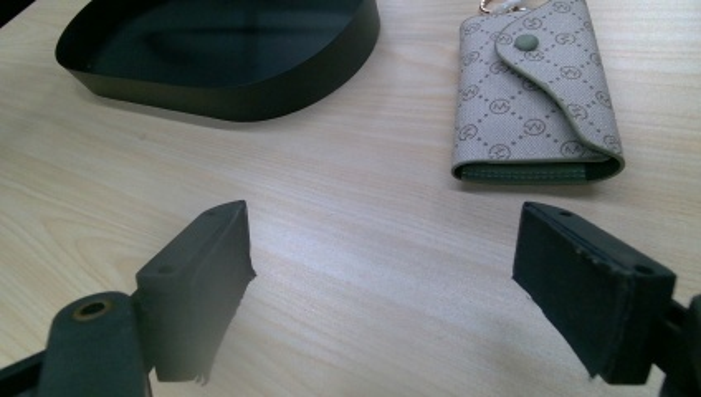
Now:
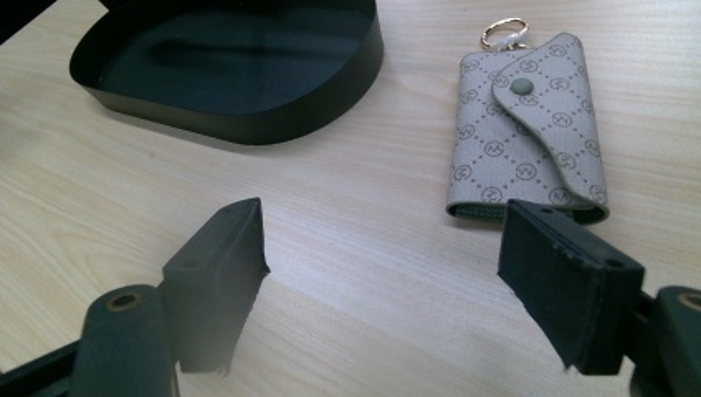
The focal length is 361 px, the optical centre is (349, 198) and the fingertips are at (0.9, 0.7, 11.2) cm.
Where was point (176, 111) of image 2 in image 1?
[166, 89]
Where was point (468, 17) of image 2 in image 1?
out of view
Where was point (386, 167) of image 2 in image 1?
[386, 136]
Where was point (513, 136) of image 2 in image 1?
[519, 93]
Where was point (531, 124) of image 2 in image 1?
[538, 78]
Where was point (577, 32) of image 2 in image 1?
out of view
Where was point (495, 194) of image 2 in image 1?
[503, 151]
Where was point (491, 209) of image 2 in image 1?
[499, 170]
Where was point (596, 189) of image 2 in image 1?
[610, 139]
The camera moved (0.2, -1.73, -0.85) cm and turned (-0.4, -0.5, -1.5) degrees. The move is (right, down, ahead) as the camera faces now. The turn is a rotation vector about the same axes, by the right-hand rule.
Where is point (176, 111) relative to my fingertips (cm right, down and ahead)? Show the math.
Same point in image 1: (166, 89)
Lens distortion: small
Corrected for the turn = (166, 89) rotated by (0.4, 0.5, 1.5) degrees = (172, 82)
Parallax in y = 82 - 111 = -29 px
Pixels from centre = 82 - 198 = -116 px
Depth = (focal length · move down - pixels from centre · move ahead) / parallax = (361 · (-1.73) - (-116) · (-0.85)) / (-29) = (-624.53 - 98.6) / (-29) = -723.13 / (-29) = 24.9 cm
Right of the camera = (x - centre x) · depth / focal length = (176 - 349) · 24.9 / 361 = -11.9 cm
Down from the camera = (y - centre y) · depth / focal length = (111 - 198) · 24.9 / 361 = -6.0 cm
Offset = (right, down, depth) - fingertips = (-11.9, -6.0, 24.9) - (0.9, 0.7, 11.2) = (-12.8, -6.7, 13.7) cm
Between the fingers? no
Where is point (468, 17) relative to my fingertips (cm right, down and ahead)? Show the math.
Same point in image 1: out of view, so can't triangulate
Depth ≈ 25.5 cm
Right of the camera = (x - centre x) · depth / focal length = (468 - 349) · 25.5 / 361 = 8.4 cm
Down from the camera = (y - centre y) · depth / focal length = (17 - 198) · 25.5 / 361 = -12.8 cm
Offset = (right, down, depth) - fingertips = (8.4, -12.8, 25.5) - (0.9, 0.7, 11.2) = (7.5, -13.5, 14.3) cm
Between the fingers? no
